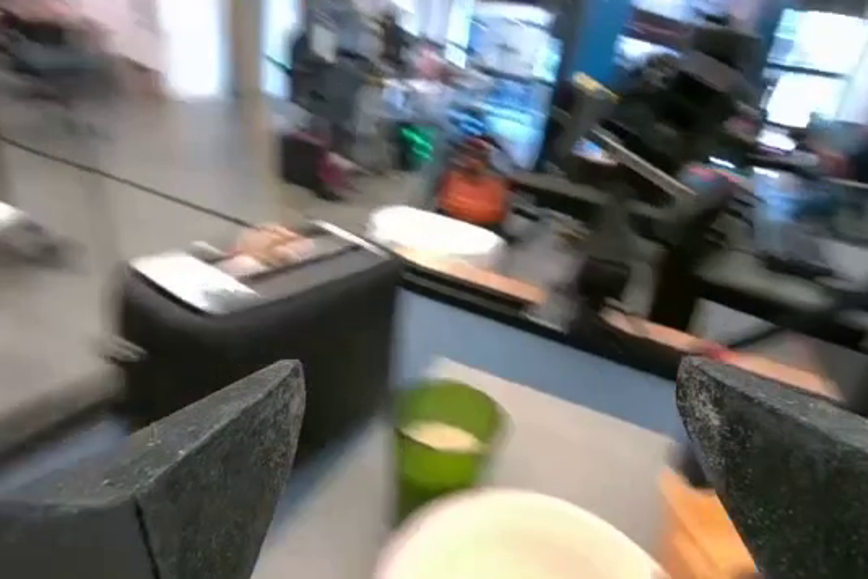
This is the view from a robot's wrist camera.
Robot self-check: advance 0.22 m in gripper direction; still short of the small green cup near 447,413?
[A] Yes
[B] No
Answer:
[A]
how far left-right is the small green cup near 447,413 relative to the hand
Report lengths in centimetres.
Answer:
1.0 cm left
